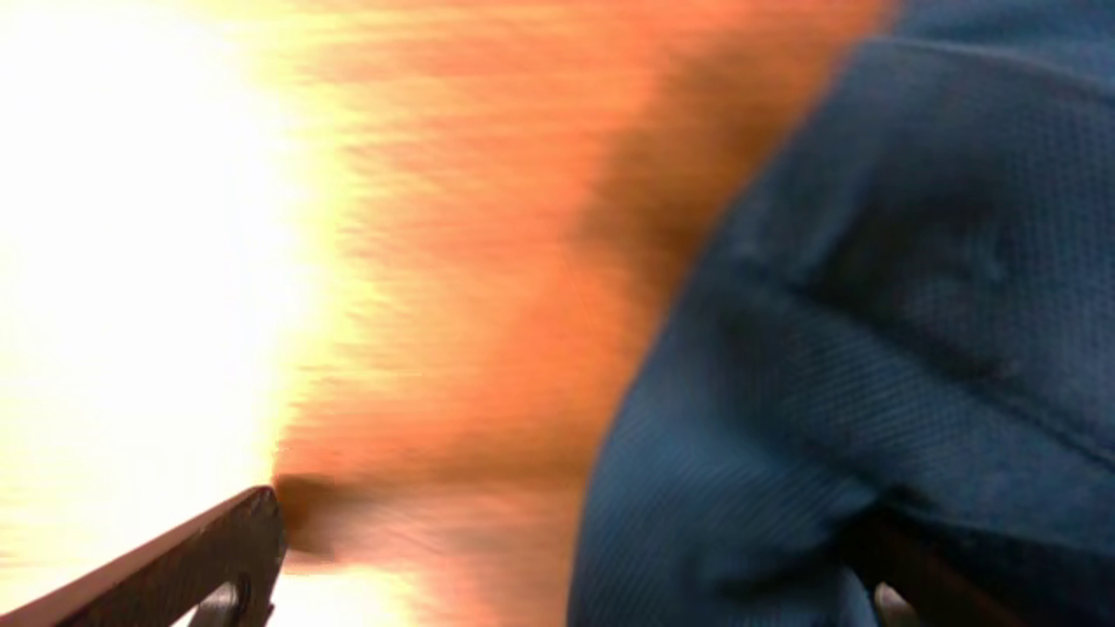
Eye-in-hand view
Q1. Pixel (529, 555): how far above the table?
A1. Its height is 0 millimeters.

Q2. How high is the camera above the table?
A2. The camera is at 101 millimeters.

